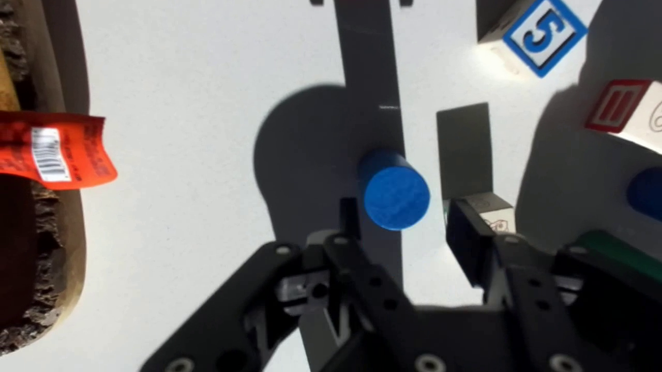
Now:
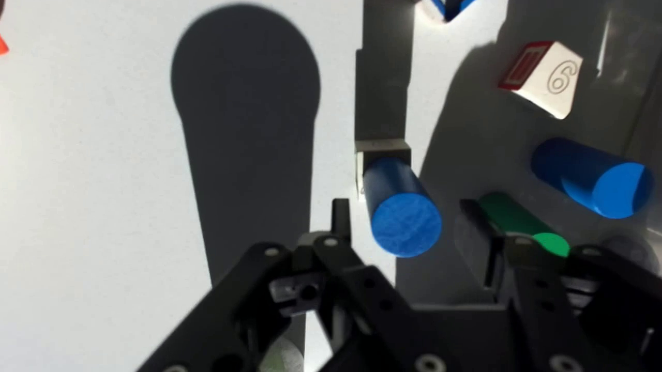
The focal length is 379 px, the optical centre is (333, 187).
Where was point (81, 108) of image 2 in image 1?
[168, 206]
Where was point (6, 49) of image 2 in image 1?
[116, 176]
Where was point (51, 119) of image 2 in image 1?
[139, 221]
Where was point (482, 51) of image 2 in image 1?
[565, 95]
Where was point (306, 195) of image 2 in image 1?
[397, 259]
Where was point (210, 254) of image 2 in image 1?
[304, 331]
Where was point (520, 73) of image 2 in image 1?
[613, 114]
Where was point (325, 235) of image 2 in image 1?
on the gripper
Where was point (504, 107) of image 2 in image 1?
[593, 145]
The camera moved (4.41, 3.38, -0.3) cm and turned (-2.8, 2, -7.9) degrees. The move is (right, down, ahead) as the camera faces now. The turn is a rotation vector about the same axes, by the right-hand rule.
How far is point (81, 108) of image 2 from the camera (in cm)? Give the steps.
In image 1: (168, 206)
Lens distortion: small
Without the rotation = (168, 206) rotated by (2.8, -2, 7.9) degrees = (152, 164)
Disparity in x = 152 - 81 = 71 px
Pixels from centre = 152 - 333 = -181 px
Depth = (focal length × move right - pixels from centre × move ahead) / disparity = (379 × 4.41 - (-181) × (-0.3)) / 71 = (1671.39 - 54.3) / 71 = 1617.09 / 71 = 22.8 cm
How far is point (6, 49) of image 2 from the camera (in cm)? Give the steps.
In image 1: (116, 176)
Lens distortion: small
Without the rotation = (116, 176) rotated by (2.8, -2, 7.9) degrees = (102, 126)
Disparity in x = 102 - 6 = 96 px
Pixels from centre = 102 - 333 = -231 px
Depth = (focal length × move right - pixels from centre × move ahead) / disparity = (379 × 4.41 - (-231) × (-0.3)) / 96 = (1671.39 - 69.3) / 96 = 1602.09 / 96 = 16.7 cm
